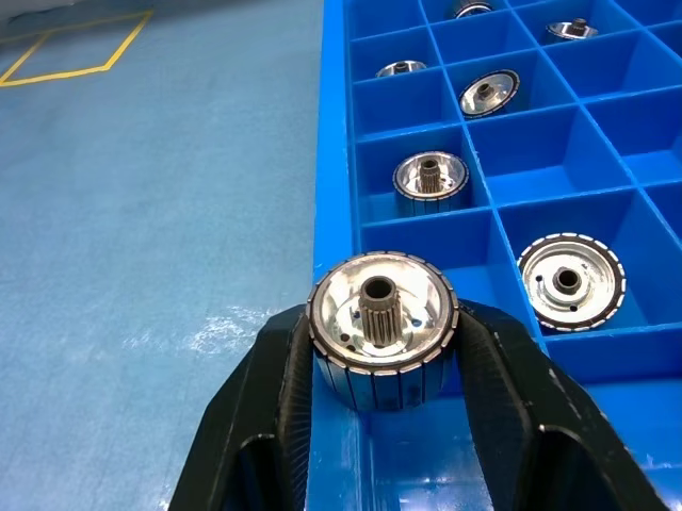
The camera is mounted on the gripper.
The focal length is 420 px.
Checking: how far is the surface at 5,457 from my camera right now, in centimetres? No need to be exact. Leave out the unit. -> 17
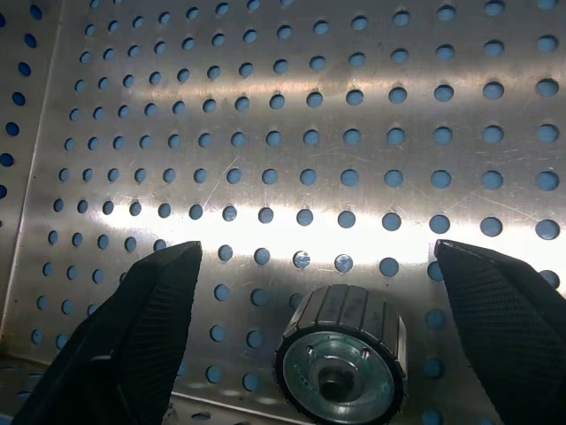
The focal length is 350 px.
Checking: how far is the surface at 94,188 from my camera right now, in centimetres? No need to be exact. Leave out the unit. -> 18
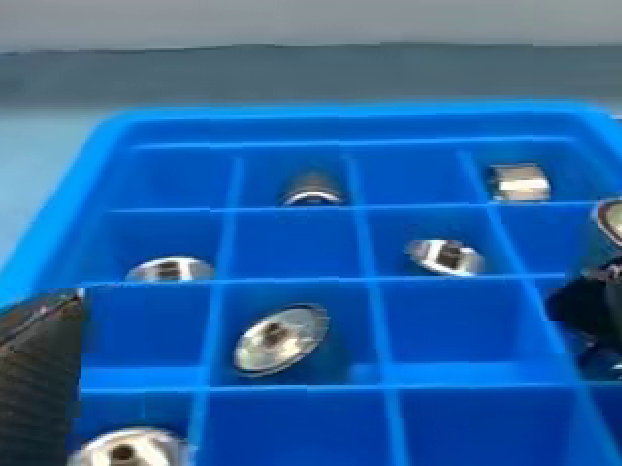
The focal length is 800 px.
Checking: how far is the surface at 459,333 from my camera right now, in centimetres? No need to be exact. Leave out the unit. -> 27
